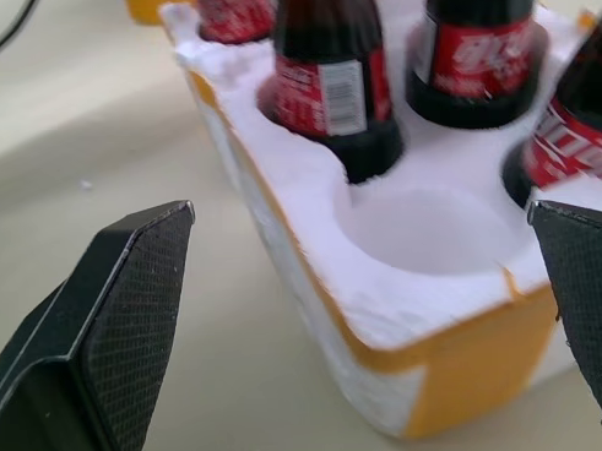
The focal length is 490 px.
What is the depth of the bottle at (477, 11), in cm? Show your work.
Physical size ≈ 4.2 cm
Endpoints: (426, 11), (532, 11)
Size in the image = 532 - 426 = 106 px
Depth = focal length × physical size / size in the image = 490 × 4.2 / 106 = 19.4 cm
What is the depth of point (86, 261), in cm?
7.1
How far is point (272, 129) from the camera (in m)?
0.196
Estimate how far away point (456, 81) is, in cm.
21.3
